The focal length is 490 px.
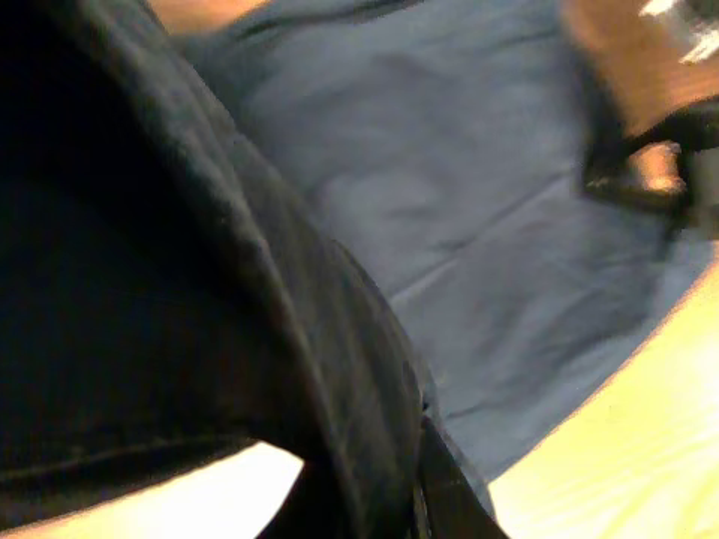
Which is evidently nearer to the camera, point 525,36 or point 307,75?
point 307,75

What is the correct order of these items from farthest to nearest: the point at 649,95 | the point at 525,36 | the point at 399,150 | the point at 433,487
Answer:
1. the point at 649,95
2. the point at 525,36
3. the point at 399,150
4. the point at 433,487

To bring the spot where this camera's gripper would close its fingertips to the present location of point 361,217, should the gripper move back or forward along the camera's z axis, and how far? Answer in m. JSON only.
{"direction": "forward", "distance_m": 0.187}

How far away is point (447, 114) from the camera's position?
29.8 cm

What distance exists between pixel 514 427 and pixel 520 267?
0.326ft

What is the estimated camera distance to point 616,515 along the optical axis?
1.046 feet

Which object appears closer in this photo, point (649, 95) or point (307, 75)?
point (307, 75)

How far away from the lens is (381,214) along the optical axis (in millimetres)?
285

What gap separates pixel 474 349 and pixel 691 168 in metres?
0.151

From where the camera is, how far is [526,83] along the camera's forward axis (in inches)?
12.33

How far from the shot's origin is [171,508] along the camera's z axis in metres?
0.250

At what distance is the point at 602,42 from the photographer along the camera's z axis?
0.330m

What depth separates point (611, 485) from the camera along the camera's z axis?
31.9cm

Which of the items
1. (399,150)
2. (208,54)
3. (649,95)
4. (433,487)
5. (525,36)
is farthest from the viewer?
(649,95)

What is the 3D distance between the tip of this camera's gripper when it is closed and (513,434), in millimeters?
224

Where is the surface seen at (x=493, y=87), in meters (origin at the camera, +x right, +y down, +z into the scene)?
(0.086, -0.116, 0.307)

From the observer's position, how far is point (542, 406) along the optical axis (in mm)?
302

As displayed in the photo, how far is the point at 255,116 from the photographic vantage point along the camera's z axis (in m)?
0.268

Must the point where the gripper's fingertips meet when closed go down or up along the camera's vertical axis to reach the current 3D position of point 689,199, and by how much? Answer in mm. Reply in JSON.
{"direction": "up", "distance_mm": 69}

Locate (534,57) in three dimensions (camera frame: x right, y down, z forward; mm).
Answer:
(116, -140, 315)

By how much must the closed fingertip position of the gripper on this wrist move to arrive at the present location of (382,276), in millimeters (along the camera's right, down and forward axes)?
(10, -30, 189)

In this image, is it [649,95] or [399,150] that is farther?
[649,95]

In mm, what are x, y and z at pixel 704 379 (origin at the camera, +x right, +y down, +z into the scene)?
(254, 81, 344)

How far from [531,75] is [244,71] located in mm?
182

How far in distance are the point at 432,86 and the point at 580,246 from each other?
14.4cm

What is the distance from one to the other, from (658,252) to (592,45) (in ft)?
0.497

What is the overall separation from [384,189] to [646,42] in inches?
9.15
